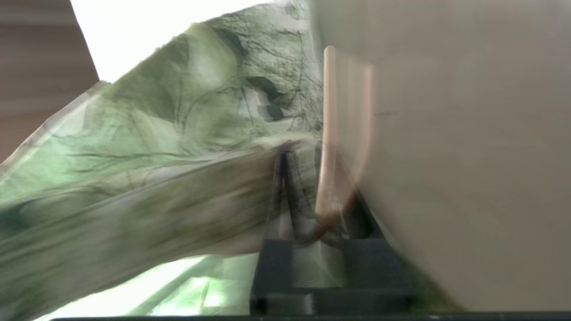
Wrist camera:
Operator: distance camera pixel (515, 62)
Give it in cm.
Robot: 17.5 cm.
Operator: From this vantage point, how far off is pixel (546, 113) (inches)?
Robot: 6.9 in.
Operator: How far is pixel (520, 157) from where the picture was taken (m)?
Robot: 0.191 m.
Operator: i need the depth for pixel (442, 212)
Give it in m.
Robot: 0.243 m.
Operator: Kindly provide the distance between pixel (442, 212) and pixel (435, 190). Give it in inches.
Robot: 0.8 in.
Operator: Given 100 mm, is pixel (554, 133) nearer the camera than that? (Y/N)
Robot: N.
